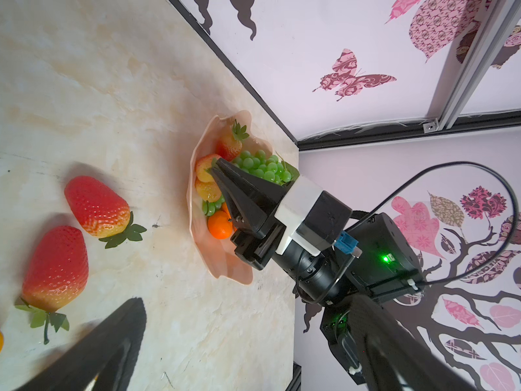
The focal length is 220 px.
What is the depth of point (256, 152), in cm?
40.0
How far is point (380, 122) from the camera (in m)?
0.737
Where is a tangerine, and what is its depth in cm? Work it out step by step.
Pixel: (220, 225)
Edge pixels: (215, 212), (224, 239)
Size in the image = √((224 - 215)² + (239 - 212)²) = 28 px
True size ≈ 4.2 cm
Depth = focal length × true size / size in the image = 220 × 4.2 / 28 = 33.0 cm
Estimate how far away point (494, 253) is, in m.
0.577
